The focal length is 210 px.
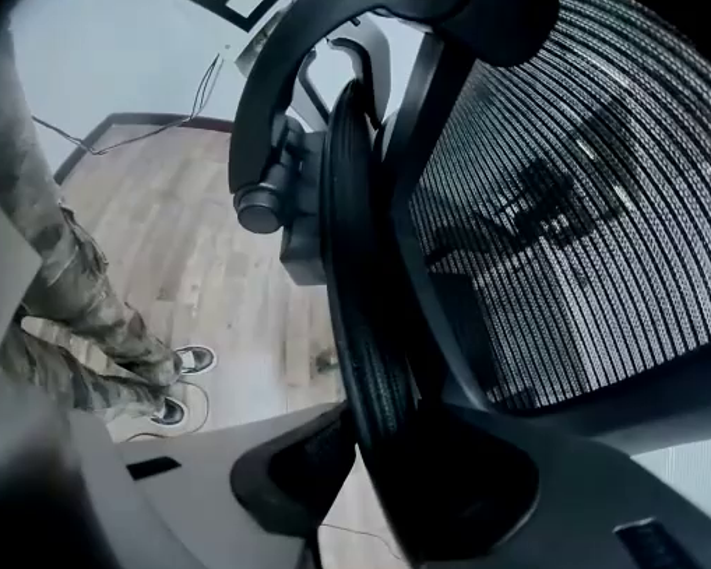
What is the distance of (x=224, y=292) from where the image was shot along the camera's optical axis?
0.900 metres

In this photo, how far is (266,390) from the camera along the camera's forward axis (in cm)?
79.5

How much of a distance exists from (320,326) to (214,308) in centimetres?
48.6

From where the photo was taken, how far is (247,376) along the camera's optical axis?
793 mm

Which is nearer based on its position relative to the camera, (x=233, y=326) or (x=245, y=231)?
(x=233, y=326)

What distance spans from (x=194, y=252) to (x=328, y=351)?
2.655 feet

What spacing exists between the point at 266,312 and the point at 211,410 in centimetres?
46.7

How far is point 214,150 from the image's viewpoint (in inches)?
48.47

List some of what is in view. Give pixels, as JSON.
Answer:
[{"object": "mesh panel", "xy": [608, 217]}]

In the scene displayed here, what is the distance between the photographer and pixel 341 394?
0.894m

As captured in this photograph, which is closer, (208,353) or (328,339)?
(208,353)

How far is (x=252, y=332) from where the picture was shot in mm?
877

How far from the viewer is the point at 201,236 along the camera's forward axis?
96.4 centimetres

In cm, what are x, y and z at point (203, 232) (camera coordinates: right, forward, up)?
(-78.1, 97.5, 26.6)

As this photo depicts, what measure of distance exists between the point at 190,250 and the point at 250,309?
0.432 metres

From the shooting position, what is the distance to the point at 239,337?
0.846 m

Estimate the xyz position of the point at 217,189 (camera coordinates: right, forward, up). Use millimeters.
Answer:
(-826, 1112, 559)
